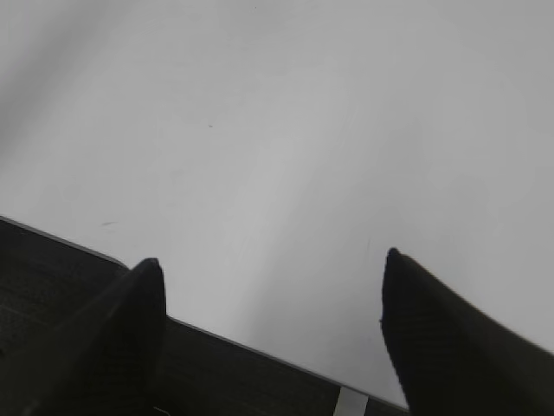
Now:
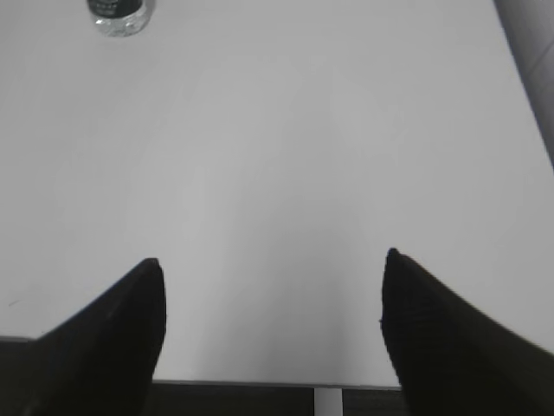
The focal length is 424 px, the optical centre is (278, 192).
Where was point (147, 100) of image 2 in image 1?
[271, 59]
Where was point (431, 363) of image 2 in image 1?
on the gripper
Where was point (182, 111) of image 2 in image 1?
[302, 79]
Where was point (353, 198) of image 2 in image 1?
[458, 219]
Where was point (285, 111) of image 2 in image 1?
[408, 104]
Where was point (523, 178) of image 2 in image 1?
out of view
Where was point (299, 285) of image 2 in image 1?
[375, 292]
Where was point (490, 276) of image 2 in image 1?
out of view
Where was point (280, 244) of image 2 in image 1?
[366, 244]
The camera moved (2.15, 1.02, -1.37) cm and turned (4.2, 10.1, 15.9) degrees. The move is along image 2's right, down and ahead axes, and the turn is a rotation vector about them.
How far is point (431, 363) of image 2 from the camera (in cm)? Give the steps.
Match in image 1: it moves with the camera, so can't triangulate
Estimated depth: about 9.1 cm
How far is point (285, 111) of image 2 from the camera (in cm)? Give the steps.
Match in image 1: (408, 104)
Lens distortion: small
Without the rotation = (408, 104) rotated by (-4.2, -10.1, -15.9) degrees = (306, 117)
Disparity in x = 306 - 285 = 21 px
Pixels from centre = 306 - 278 = 28 px
Depth = (focal length * move right - pixels from centre * move ahead) / disparity = (424 * 2.15 - 28 * (-1.37)) / 21 = (911.6 - (-38.36)) / 21 = 949.96 / 21 = 45.2 cm
